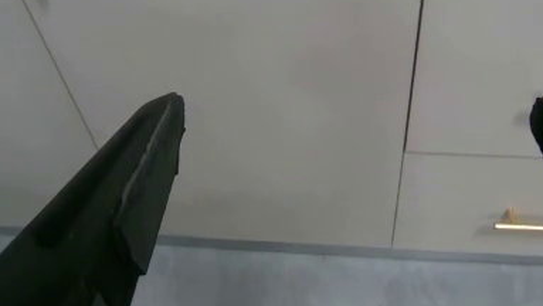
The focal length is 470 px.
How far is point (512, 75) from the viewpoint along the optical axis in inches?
17.51

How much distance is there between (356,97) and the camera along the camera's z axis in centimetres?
50.0

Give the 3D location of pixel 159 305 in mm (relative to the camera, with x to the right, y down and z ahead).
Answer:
(-181, 251, 815)

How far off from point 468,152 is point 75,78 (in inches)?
18.28

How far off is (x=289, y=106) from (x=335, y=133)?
0.065m

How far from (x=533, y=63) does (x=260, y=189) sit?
0.382 metres

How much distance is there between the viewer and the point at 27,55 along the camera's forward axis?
0.538 m

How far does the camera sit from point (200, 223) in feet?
2.471

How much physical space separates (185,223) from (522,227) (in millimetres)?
495

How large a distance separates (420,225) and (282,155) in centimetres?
23.5

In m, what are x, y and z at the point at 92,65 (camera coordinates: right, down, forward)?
(-0.194, -0.097, 0.533)

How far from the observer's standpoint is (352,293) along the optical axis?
778 millimetres

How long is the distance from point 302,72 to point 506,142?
0.830ft

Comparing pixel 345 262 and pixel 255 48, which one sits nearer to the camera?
pixel 255 48

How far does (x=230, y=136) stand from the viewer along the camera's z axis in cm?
58.4

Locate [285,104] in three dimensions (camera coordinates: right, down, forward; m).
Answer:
(0.017, -0.055, 0.526)

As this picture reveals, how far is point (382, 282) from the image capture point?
2.566ft

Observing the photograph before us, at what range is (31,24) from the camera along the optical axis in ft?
1.651

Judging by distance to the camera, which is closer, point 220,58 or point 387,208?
point 220,58

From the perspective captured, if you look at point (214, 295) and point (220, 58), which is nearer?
point (220, 58)

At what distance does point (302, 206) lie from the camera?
671 mm
